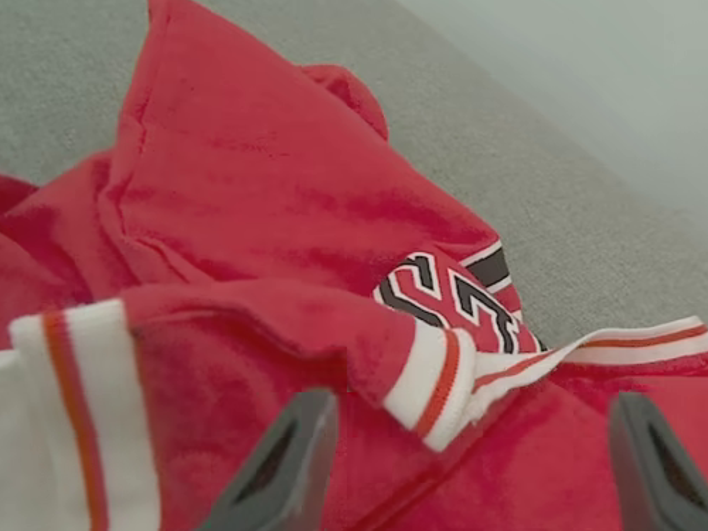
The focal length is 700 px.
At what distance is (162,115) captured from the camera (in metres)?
0.254

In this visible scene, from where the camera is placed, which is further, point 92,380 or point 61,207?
point 61,207

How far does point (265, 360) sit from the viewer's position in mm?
160

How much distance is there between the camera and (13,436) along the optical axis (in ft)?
0.489

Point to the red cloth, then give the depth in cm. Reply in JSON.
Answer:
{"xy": [258, 170], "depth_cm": 25.3}

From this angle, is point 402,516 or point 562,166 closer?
point 402,516

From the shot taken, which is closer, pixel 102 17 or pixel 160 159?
pixel 160 159

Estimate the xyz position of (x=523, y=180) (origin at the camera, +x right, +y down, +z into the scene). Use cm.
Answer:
(8.2, -4.1, 33.6)

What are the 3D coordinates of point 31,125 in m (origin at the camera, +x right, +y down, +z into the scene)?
(-0.127, -0.056, 0.309)

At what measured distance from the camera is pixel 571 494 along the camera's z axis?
0.196 meters

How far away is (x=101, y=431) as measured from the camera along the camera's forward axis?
0.151 meters

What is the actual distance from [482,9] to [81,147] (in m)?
0.483

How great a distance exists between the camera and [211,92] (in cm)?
25.8

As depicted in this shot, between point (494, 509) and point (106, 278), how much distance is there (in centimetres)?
13.2

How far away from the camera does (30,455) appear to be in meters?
0.151

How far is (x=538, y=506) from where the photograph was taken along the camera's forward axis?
0.641 ft

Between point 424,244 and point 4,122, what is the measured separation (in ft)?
0.587

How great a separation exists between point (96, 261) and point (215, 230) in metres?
0.037
